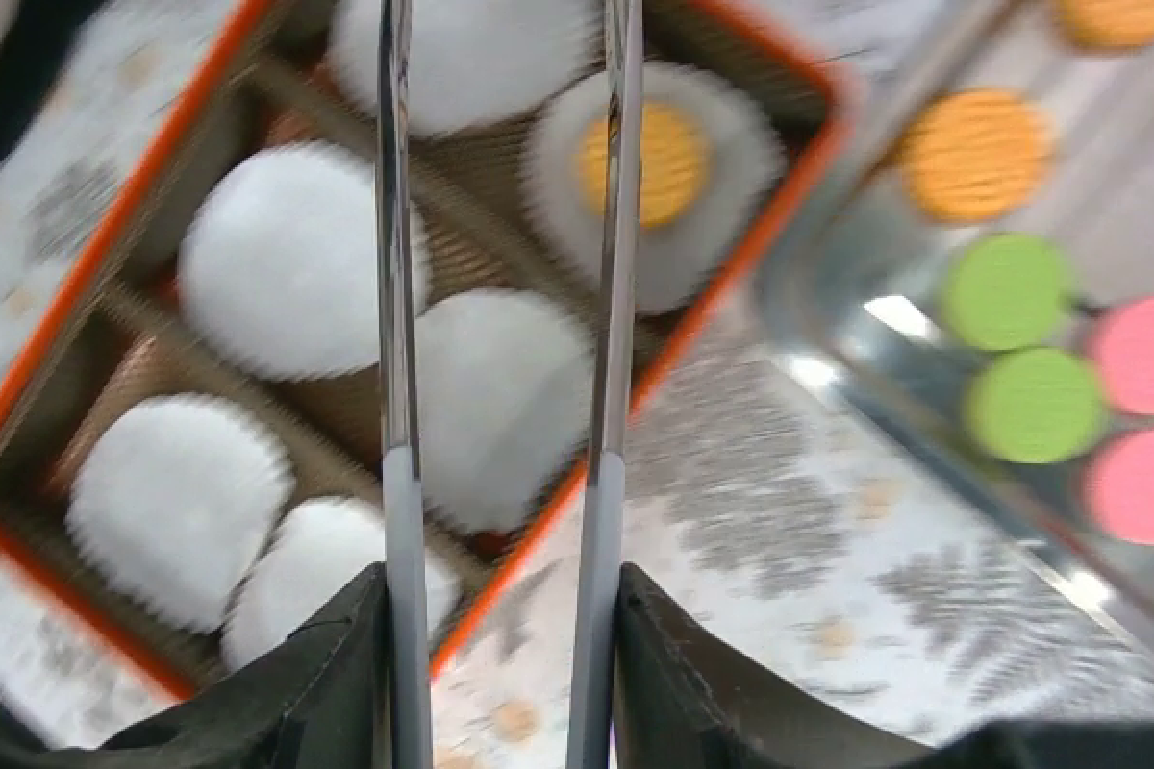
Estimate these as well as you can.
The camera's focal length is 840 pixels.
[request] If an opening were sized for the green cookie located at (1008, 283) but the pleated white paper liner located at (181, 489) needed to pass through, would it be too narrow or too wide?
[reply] too narrow
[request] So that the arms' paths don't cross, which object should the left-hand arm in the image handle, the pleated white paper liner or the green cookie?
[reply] the pleated white paper liner
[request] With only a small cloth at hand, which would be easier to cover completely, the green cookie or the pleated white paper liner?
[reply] the green cookie
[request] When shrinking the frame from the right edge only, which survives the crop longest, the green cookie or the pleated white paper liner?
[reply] the pleated white paper liner
